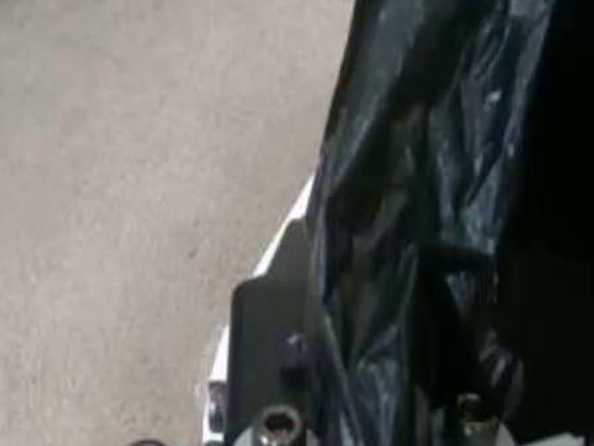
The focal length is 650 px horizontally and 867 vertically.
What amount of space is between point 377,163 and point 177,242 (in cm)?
35.2

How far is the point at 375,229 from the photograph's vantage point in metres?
0.109

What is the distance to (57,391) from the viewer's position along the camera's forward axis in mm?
405

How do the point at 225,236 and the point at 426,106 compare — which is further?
the point at 225,236

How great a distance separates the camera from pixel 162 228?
455 millimetres

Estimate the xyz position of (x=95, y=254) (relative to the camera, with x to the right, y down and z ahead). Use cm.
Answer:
(-14.1, 1.7, 44.6)

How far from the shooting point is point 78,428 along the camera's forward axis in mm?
394

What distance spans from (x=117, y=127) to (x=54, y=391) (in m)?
0.159

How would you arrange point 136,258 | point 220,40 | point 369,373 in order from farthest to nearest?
point 220,40, point 136,258, point 369,373

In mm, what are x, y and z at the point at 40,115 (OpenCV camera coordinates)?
(-197, -62, 489)

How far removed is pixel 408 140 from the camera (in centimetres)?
11.1

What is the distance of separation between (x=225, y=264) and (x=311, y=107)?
11.3cm

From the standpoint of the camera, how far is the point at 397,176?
111mm

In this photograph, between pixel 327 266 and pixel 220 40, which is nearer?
pixel 327 266

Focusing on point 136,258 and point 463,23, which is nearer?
point 463,23

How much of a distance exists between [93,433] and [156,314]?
0.236 ft

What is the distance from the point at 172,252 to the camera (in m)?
0.447

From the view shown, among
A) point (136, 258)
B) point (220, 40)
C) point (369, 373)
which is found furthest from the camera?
point (220, 40)

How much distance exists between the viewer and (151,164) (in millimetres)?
475

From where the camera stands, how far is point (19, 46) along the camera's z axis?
0.514 meters

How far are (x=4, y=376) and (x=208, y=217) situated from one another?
15.9cm

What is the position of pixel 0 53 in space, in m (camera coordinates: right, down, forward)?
(-0.239, -0.103, 0.511)

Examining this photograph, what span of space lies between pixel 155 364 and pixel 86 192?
0.117m
